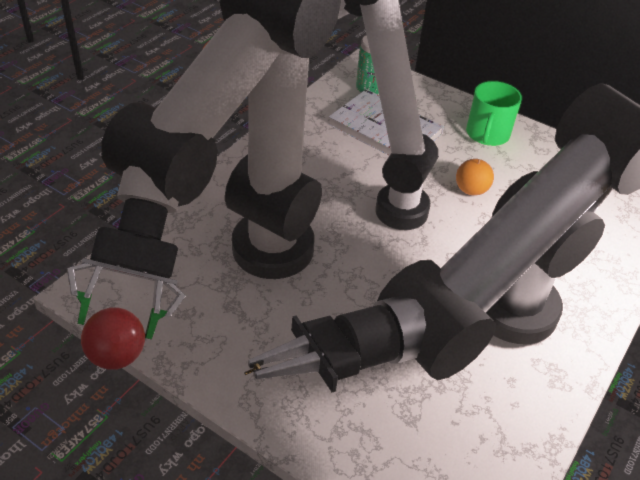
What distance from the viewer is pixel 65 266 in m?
2.307

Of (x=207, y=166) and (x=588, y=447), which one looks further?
(x=588, y=447)

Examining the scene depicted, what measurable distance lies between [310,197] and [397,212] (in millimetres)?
200

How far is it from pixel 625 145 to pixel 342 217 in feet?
1.679

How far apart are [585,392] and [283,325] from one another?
45.0 centimetres

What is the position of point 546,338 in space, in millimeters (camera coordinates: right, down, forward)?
(344, 150, 1126)

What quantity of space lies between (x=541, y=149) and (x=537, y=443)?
0.658 meters

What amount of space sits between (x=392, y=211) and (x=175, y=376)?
0.459m

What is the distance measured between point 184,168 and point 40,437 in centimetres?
124.9

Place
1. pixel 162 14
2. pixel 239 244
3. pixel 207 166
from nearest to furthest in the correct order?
1. pixel 207 166
2. pixel 239 244
3. pixel 162 14

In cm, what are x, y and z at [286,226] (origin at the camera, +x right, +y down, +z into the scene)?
(-5.0, -2.0, 109.7)

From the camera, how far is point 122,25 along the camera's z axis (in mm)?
3323

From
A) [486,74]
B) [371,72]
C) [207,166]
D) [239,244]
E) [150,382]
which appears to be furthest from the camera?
[486,74]

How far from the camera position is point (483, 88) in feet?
4.788

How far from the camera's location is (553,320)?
1.111 meters

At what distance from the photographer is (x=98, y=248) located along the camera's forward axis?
0.922 metres

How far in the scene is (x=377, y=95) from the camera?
152.5 centimetres

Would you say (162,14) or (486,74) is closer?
(486,74)

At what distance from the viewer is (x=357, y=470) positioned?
96.3 centimetres

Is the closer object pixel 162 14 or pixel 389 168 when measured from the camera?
pixel 389 168

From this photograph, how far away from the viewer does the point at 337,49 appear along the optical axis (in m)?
3.276

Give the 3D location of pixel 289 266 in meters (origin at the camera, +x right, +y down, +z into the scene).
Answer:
(-0.048, 0.042, 1.168)

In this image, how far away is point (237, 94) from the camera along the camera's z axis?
933 millimetres
